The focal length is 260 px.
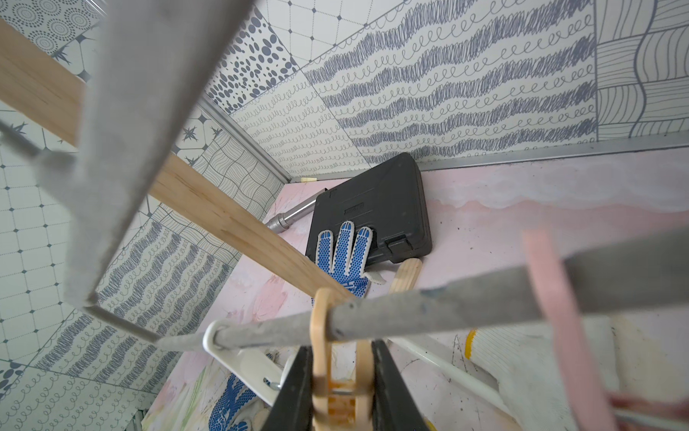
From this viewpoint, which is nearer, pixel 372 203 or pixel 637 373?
pixel 637 373

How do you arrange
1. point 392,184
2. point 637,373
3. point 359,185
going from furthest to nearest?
point 359,185, point 392,184, point 637,373

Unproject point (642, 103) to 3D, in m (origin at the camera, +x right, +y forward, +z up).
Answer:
(0.356, 0.311, 0.124)

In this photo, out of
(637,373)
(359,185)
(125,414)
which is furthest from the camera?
(125,414)

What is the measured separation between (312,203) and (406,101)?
12.86 inches

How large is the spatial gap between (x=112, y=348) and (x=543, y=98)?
3.255ft

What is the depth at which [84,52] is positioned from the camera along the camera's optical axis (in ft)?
1.86

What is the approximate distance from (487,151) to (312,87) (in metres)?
0.35

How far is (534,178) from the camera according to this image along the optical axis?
0.38 m

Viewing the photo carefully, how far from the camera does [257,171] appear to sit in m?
0.87

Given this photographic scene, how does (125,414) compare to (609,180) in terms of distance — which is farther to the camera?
(125,414)

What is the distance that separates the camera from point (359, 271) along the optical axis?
1.379ft

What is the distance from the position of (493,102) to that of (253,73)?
0.49m

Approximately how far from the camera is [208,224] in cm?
17.8

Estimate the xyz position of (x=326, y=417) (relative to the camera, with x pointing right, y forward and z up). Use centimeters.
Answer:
(-0.6, 8.1, -5.8)

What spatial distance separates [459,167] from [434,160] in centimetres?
6.3

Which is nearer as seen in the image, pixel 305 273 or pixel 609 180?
pixel 305 273

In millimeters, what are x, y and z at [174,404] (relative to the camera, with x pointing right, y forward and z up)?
(-394, 592, -406)

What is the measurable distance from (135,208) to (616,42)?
0.44 m

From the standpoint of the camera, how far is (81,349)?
0.58 metres

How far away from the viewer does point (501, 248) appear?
1.153 ft

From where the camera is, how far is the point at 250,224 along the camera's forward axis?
199mm

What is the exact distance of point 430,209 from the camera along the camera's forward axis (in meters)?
0.46
